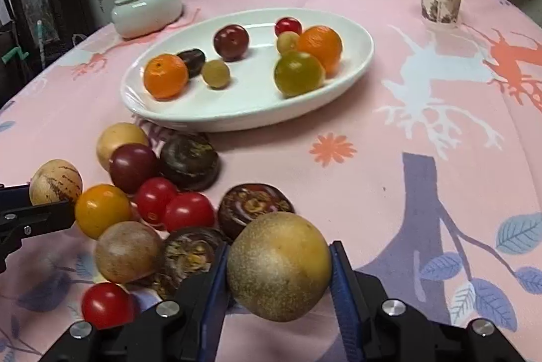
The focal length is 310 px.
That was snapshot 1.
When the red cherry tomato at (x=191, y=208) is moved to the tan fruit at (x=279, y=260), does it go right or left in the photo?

right

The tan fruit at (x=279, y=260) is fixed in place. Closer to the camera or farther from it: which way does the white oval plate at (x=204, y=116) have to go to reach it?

closer

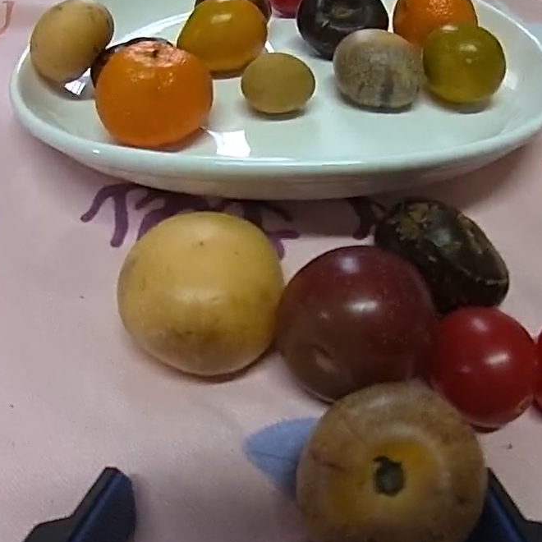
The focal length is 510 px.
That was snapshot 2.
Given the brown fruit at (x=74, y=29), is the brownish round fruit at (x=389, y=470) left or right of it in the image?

right

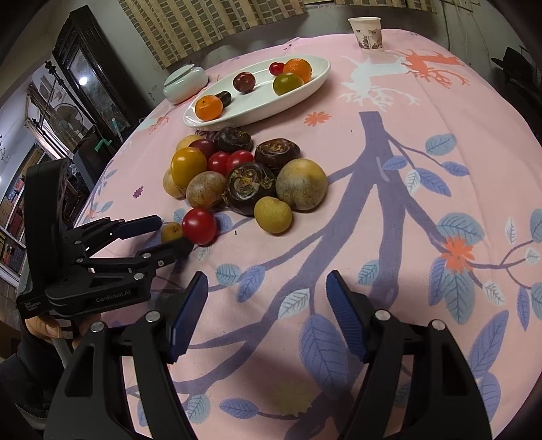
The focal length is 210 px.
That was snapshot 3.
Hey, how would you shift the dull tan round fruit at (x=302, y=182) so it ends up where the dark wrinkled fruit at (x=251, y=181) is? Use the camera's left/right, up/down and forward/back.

left 3.8 cm; up 0.5 cm; forward 2.1 cm

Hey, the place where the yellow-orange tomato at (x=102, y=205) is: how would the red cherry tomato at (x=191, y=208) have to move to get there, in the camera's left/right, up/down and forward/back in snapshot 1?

left 5.5 cm; up 0.0 cm; back 0.9 cm

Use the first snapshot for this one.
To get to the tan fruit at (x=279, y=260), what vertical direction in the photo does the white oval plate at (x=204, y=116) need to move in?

down

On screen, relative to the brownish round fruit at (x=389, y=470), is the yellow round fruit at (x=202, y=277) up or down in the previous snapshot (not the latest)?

up

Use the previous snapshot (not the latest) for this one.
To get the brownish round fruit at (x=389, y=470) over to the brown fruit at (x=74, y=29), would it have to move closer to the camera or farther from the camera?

farther

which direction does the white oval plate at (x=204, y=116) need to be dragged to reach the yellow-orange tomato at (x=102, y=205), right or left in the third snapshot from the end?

left

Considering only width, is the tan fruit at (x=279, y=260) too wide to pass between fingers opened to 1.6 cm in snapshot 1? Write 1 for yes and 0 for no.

1

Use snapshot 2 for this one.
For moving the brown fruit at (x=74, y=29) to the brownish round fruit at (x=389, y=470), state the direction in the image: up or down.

down

